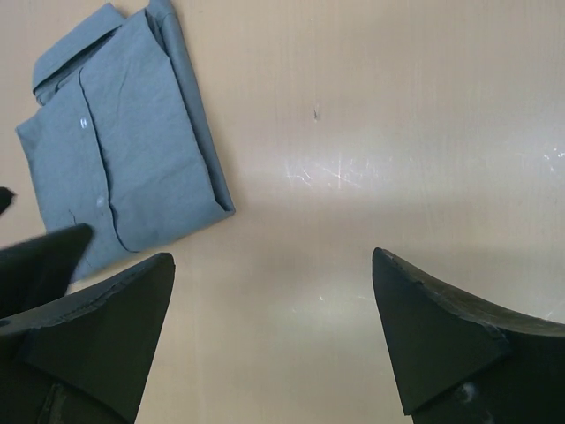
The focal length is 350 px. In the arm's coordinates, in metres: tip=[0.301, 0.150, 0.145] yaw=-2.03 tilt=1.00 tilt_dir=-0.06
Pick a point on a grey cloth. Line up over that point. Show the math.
Grey cloth: pixel (118, 147)
Where the gripper would land: (362, 242)
Offset right in the image ≈ -0.236 m
Offset up in the image ≈ 0.090 m
Image right, in the arm's axes = (cos(yaw), sin(yaw)) = (cos(-2.03), sin(-2.03)) = (-0.443, -0.896)
Image up, in the arm's axes = (-sin(yaw), cos(yaw)) = (0.896, -0.443)
Move = offset right · image right + offset up · image up = -0.236 · (-0.443, -0.896) + 0.090 · (0.896, -0.443) = (0.185, 0.172) m
Target = tip + move = (0.301, 0.150) + (0.185, 0.172) = (0.486, 0.322) m
Length of the move = √(0.185² + 0.172²) = 0.253 m
Lined up to begin with (within 0.02 m)? 0.253 ≥ 0.02, so no
